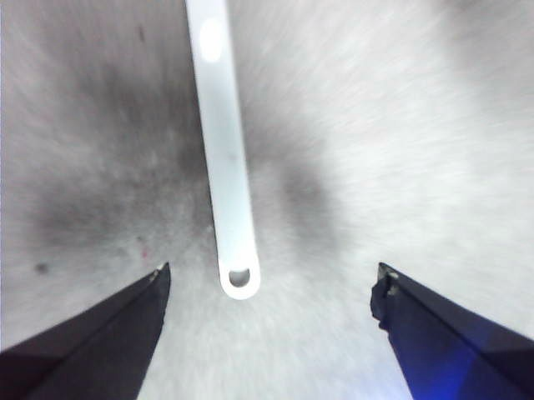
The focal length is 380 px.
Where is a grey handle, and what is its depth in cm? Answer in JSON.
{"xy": [226, 150], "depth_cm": 18.5}
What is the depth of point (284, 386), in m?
0.194
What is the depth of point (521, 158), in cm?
25.7
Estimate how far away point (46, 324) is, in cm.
16.6
